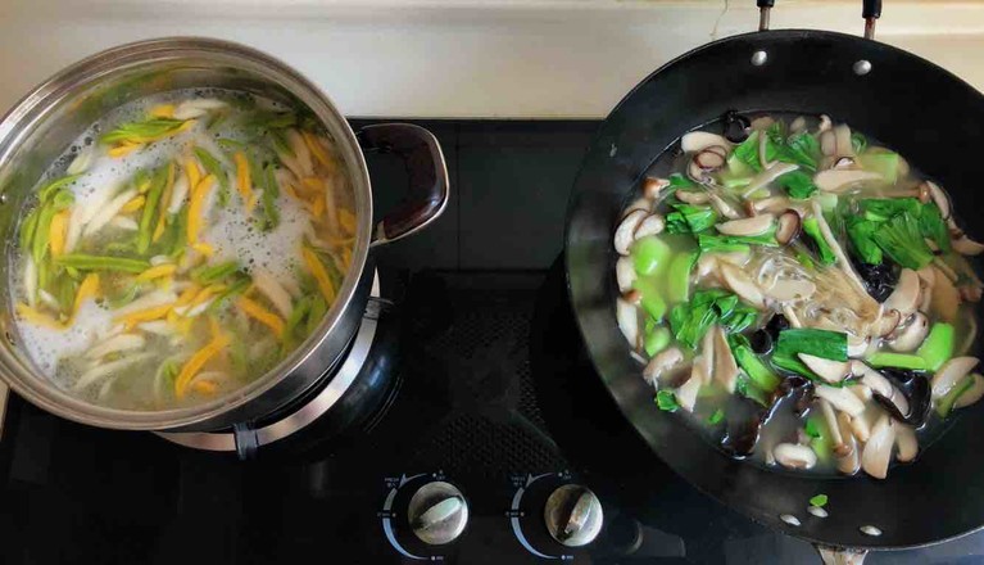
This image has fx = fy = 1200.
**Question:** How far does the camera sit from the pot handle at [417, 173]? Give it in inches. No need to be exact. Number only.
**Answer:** 35

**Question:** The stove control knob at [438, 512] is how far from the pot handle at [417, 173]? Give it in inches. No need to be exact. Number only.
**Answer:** 10

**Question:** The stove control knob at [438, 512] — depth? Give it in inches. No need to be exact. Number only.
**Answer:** 37

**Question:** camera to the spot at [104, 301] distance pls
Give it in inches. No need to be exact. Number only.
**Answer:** 38

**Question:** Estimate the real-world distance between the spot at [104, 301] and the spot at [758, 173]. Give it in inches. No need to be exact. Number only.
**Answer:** 22

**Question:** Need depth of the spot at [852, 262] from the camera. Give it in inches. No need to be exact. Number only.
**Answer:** 41

